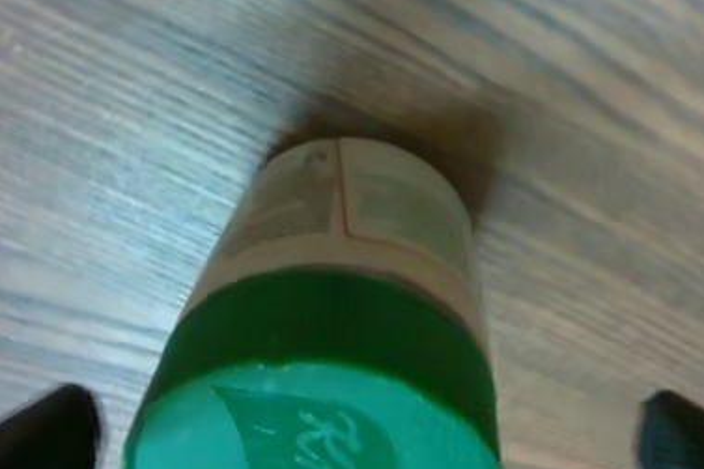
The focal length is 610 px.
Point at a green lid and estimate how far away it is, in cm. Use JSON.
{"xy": [318, 430], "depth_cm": 8.7}
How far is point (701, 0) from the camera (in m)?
0.140
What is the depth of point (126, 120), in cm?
16.3
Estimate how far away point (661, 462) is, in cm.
8.8
